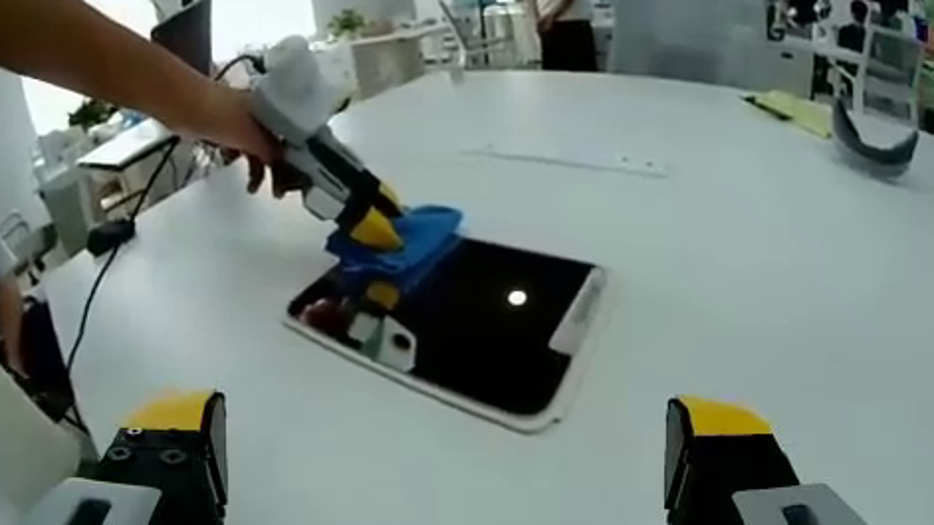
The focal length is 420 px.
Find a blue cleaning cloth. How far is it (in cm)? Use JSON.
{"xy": [427, 228], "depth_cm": 39.2}
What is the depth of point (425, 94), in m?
1.01
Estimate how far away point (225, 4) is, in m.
4.01
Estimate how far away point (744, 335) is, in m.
0.22
